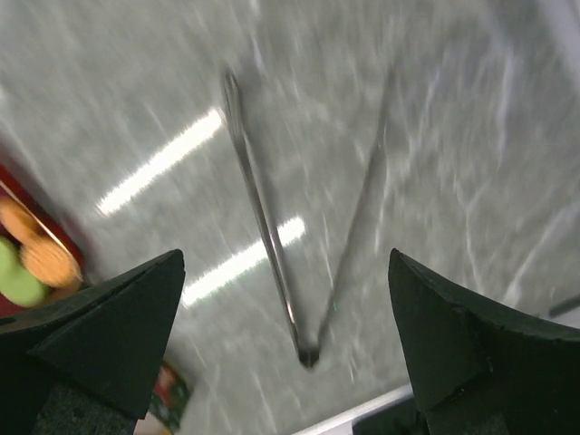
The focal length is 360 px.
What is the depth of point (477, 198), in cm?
28.8
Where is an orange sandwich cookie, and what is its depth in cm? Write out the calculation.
Location: (53, 266)
Opposite edges: (29, 242), (70, 284)
Apparent size = sqrt((70 - 29)**2 + (284 - 242)**2) = 59 px
Real size ~ 5.1 cm
Distance = focal length * real size / apparent size = 360 * 5.1 / 59 = 31.1 cm
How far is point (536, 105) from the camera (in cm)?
26.0
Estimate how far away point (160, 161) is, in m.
0.295
